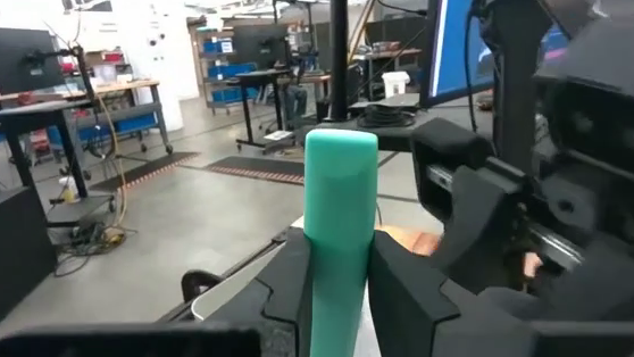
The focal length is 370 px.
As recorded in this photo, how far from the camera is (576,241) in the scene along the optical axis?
0.500 feet

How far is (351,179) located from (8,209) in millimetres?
2603

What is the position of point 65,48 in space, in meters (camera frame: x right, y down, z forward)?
(-2.007, -1.038, 2.860)

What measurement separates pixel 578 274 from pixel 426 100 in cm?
60.9

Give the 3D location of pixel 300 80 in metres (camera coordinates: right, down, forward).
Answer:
(-0.206, -1.202, 4.514)

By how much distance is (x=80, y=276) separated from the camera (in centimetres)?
222.2

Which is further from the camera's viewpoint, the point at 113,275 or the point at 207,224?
the point at 207,224

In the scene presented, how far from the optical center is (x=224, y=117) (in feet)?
20.10

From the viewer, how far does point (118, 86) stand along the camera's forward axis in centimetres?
417.2

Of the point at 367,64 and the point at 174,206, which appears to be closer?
the point at 174,206

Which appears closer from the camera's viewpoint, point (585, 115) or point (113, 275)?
point (585, 115)

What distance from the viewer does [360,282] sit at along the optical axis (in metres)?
0.10

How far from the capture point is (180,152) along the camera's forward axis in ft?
15.81

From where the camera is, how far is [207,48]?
5.75m

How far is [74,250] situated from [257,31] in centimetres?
289.3

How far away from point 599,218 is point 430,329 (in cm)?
11.8

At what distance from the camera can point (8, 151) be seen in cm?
277.2

